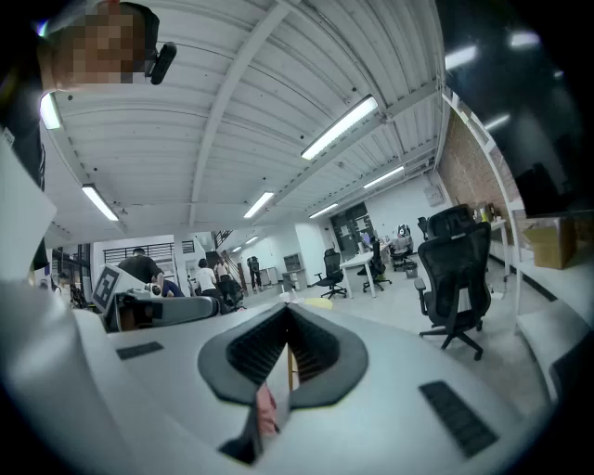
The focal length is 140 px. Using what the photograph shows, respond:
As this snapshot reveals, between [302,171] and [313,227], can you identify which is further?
[313,227]

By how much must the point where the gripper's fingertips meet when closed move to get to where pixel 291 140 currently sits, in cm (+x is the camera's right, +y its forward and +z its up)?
(4.5, 184.0, 159.1)

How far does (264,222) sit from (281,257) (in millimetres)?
1489

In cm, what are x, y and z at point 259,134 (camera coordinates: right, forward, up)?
(-42.1, 168.0, 146.2)

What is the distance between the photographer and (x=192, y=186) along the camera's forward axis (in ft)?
7.316

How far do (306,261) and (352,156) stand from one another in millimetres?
3411

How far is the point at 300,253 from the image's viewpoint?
4721 mm

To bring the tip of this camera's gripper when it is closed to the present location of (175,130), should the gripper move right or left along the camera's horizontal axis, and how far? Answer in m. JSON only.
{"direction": "left", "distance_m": 1.348}

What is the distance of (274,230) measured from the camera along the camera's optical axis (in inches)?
215.97

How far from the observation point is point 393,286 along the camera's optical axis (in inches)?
94.99

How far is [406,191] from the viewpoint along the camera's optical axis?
3.811 m

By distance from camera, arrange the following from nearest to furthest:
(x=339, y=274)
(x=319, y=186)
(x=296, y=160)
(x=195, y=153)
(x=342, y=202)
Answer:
1. (x=195, y=153)
2. (x=296, y=160)
3. (x=339, y=274)
4. (x=319, y=186)
5. (x=342, y=202)

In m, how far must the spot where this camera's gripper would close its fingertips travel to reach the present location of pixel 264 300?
4.946

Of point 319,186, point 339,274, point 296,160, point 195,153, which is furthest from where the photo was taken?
point 319,186

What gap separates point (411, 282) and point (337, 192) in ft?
11.216

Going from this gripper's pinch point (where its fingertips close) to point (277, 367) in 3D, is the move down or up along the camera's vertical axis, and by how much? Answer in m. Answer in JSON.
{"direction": "down", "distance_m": 1.354}

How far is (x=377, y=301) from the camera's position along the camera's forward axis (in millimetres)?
2075

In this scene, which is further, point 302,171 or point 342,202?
point 342,202

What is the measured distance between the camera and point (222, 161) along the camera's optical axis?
197.2 cm

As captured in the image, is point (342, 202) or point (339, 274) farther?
point (342, 202)

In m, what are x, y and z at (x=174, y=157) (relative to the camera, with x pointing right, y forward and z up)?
(-1.631, 1.482, 1.147)

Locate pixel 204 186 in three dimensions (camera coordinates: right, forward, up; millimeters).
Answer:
(-1629, 2372, 1006)

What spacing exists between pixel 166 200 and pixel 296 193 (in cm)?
316.5

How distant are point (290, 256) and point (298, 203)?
6.257ft

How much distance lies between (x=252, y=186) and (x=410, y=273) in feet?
12.824

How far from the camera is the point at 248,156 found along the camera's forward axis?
2038mm

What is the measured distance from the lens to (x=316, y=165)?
2.573 meters
